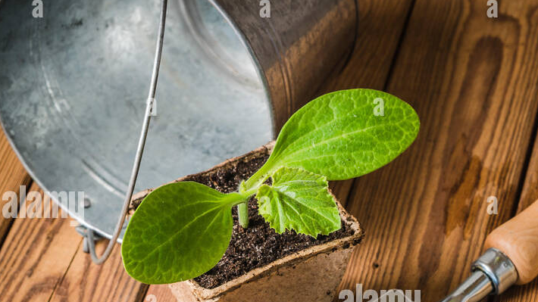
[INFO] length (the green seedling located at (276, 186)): 130 mm
